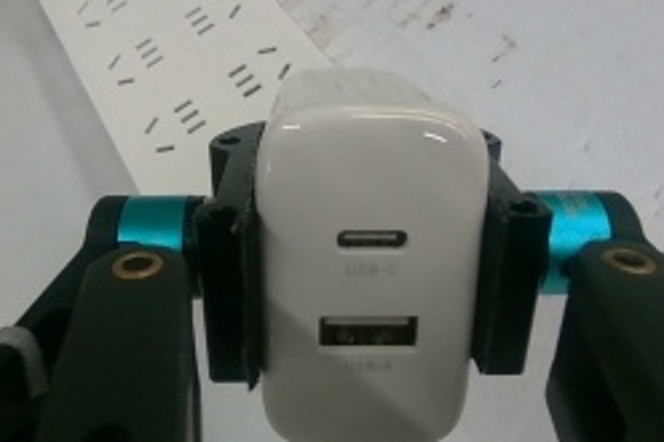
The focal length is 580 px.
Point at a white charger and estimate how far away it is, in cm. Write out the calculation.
Position in the image: (370, 164)
Edge pixels: (263, 258), (477, 258)
Apparent size = 477 - 263 = 214 px
Real size ≈ 3.2 cm
Depth = focal length × real size / apparent size = 580 × 3.2 / 214 = 8.7 cm
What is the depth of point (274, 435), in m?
0.192
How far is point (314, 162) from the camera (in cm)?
8.4
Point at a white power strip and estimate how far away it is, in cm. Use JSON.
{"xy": [186, 46], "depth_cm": 24.0}
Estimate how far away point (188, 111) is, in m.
0.224
